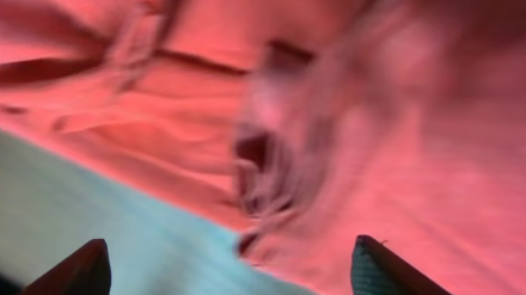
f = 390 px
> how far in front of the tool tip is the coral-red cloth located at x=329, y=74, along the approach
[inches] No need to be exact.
2 in.
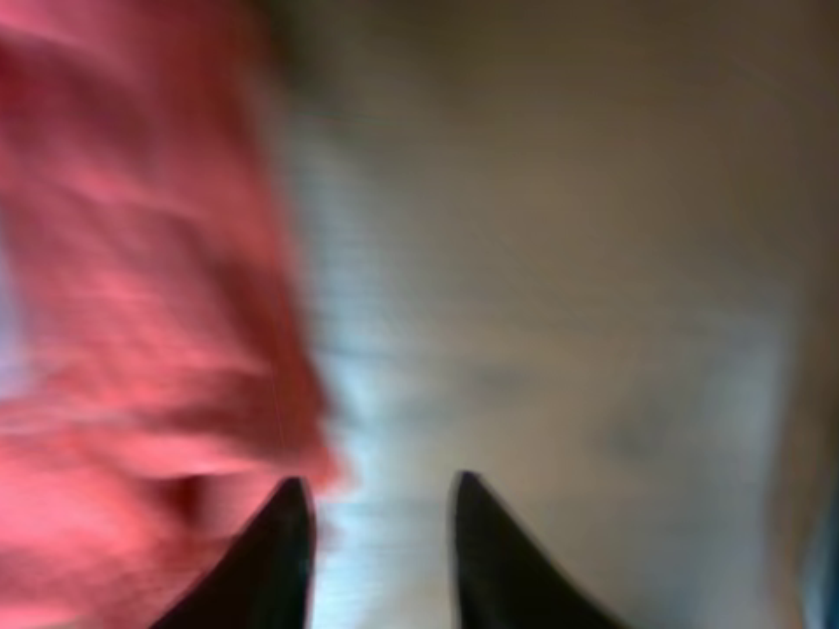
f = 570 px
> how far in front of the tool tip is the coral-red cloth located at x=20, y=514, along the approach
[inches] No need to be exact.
3 in.
